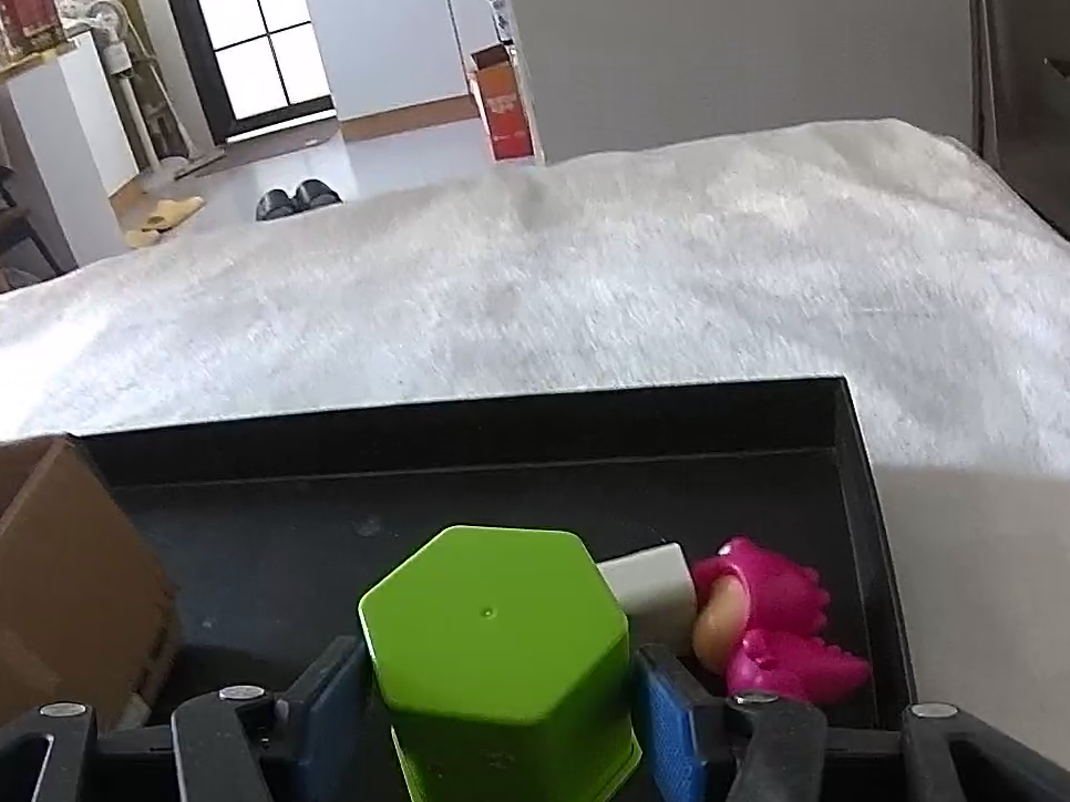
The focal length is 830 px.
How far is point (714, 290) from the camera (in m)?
0.433
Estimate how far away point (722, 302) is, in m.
0.420
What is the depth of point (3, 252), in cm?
147.6
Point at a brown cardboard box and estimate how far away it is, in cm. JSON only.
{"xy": [38, 594], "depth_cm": 21.0}
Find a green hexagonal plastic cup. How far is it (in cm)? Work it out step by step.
Location: (500, 671)
Opposite edges: (389, 721), (633, 650)
Apparent size = √((633 - 389)² + (721 - 650)²) = 254 px
Actual size ≈ 3.9 cm
Depth = focal length × actual size / apparent size = 830 × 3.9 / 254 = 12.7 cm
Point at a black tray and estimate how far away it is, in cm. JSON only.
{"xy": [868, 505], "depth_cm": 24.0}
